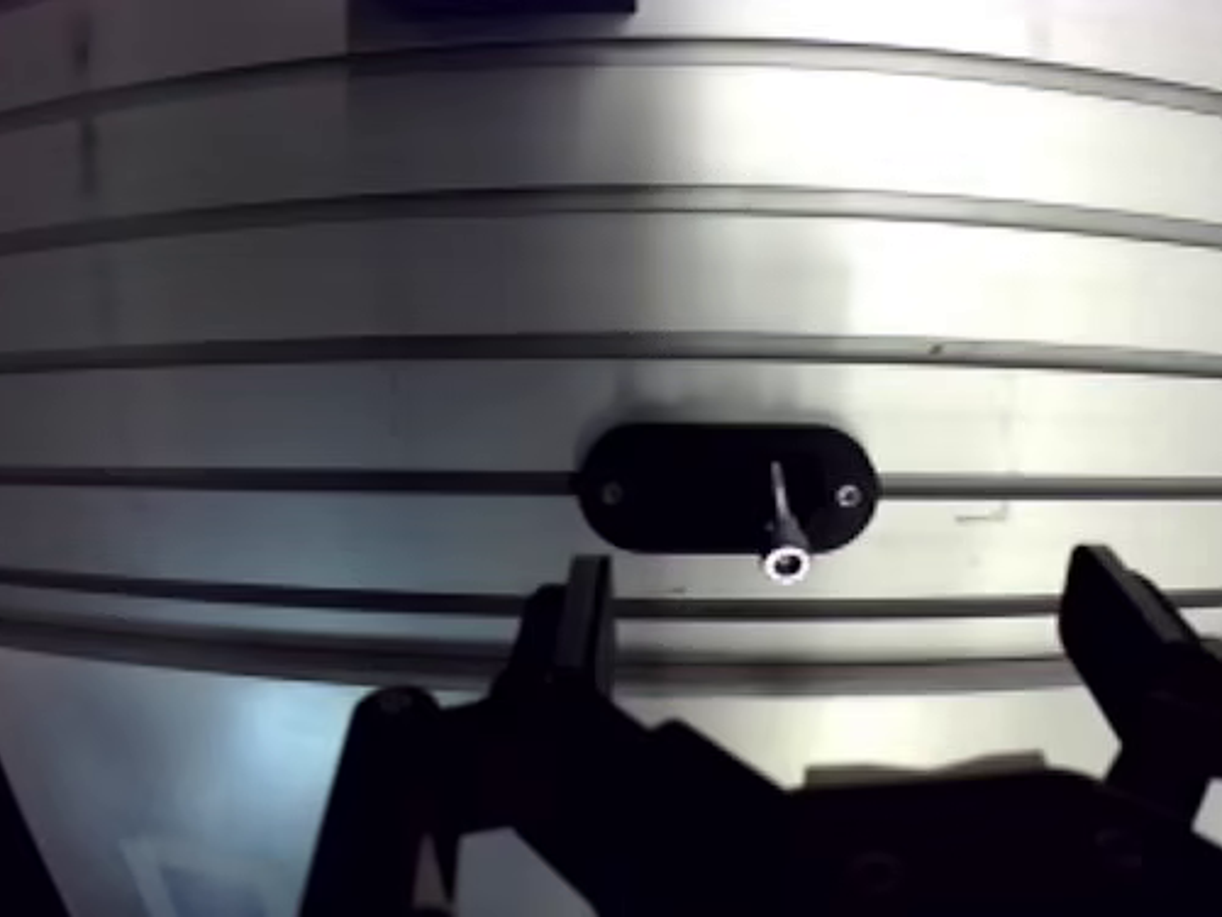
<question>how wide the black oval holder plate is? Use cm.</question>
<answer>The width across the black oval holder plate works out to 4.5cm.</answer>
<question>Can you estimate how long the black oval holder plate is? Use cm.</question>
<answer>End to end, the black oval holder plate spans about 10.4cm.</answer>
